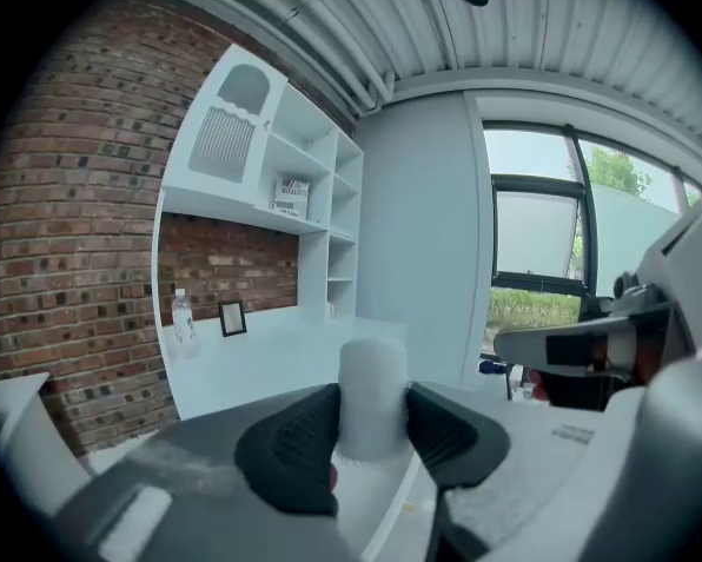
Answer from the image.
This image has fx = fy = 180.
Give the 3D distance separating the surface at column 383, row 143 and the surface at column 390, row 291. Somewhere around 126.3 cm.
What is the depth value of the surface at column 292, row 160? The surface at column 292, row 160 sits about 75.0 cm away.
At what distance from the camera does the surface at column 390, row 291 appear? I'd estimate 129.0 cm.
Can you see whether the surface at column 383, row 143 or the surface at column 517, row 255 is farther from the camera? Probably the surface at column 383, row 143.
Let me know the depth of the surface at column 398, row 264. Approximately 125.6 cm.
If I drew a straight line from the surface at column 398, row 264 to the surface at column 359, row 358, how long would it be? It's about 122.4 cm.
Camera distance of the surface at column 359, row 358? About 9.2 cm.
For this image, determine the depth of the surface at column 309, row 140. I'd say 94.3 cm.
